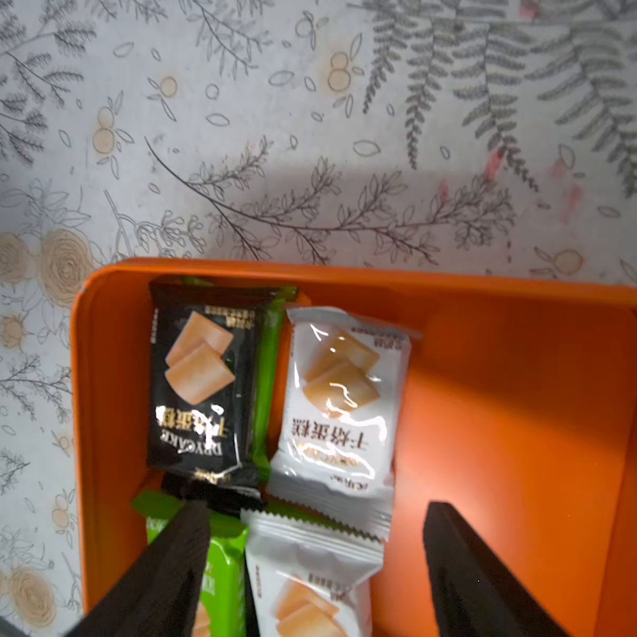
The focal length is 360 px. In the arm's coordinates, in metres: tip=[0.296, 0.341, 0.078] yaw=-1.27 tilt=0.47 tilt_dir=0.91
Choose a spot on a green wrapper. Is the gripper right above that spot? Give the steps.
Green wrapper: pixel (267, 376)
Going straight down, the gripper lands at: (349, 452)
Offset right in the picture ≈ -0.034 m
Offset up in the picture ≈ 0.024 m
Picture right, in the arm's axes = (cos(yaw), sin(yaw)) = (cos(-1.27), sin(-1.27)) = (0.296, -0.955)
Picture up, in the arm's axes = (-sin(yaw), cos(yaw)) = (0.955, 0.296)
Move = offset right * picture right + offset up * picture up = -0.034 * (0.296, -0.955) + 0.024 * (0.955, 0.296) = (0.013, 0.040) m
New position = tip + move = (0.296, 0.341) + (0.013, 0.040) = (0.309, 0.381) m
Distance to move = sqrt(0.013^2 + 0.040^2) = 0.042 m
Lined up (within 0.02 m)? 0.042 >= 0.02, so no
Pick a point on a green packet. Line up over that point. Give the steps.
Green packet: pixel (222, 574)
Going straight down, the gripper lands at: (349, 452)
Offset right in the picture ≈ -0.046 m
Offset up in the picture ≈ -0.046 m
Picture right, in the arm's axes = (cos(yaw), sin(yaw)) = (cos(-1.27), sin(-1.27)) = (0.296, -0.955)
Picture up, in the arm's axes = (-sin(yaw), cos(yaw)) = (0.955, 0.296)
Move = offset right * picture right + offset up * picture up = -0.046 * (0.296, -0.955) + (-0.046) * (0.955, 0.296) = (-0.058, 0.030) m
New position = tip + move = (0.296, 0.341) + (-0.058, 0.030) = (0.238, 0.371) m
Distance to move = sqrt((-0.058)^2 + 0.030^2) = 0.065 m
Already lined up (within 0.02 m)? 0.065 >= 0.02, so no
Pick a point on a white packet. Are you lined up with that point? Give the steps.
White packet: pixel (342, 397)
Going straight down, the gripper lands at: (349, 452)
Offset right in the picture ≈ -0.002 m
Offset up in the picture ≈ 0.020 m
Picture right, in the arm's axes = (cos(yaw), sin(yaw)) = (cos(-1.27), sin(-1.27)) = (0.296, -0.955)
Picture up, in the arm's axes = (-sin(yaw), cos(yaw)) = (0.955, 0.296)
Move = offset right * picture right + offset up * picture up = -0.002 * (0.296, -0.955) + 0.020 * (0.955, 0.296) = (0.019, 0.008) m
New position = tip + move = (0.296, 0.341) + (0.019, 0.008) = (0.315, 0.349) m
Distance to move = sqrt(0.019^2 + 0.008^2) = 0.021 m
Lined up (within 0.02 m)? 0.021 >= 0.02, so no
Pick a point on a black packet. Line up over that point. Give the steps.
Black packet: pixel (200, 381)
Going straight down, the gripper lands at: (349, 452)
Offset right in the picture ≈ -0.054 m
Offset up in the picture ≈ 0.024 m
Picture right, in the arm's axes = (cos(yaw), sin(yaw)) = (cos(-1.27), sin(-1.27)) = (0.296, -0.955)
Picture up, in the arm's axes = (-sin(yaw), cos(yaw)) = (0.955, 0.296)
Move = offset right * picture right + offset up * picture up = -0.054 * (0.296, -0.955) + 0.024 * (0.955, 0.296) = (0.007, 0.059) m
New position = tip + move = (0.296, 0.341) + (0.007, 0.059) = (0.303, 0.400) m
Distance to move = sqrt(0.007^2 + 0.059^2) = 0.059 m
Already lined up (within 0.02 m)? 0.059 >= 0.02, so no
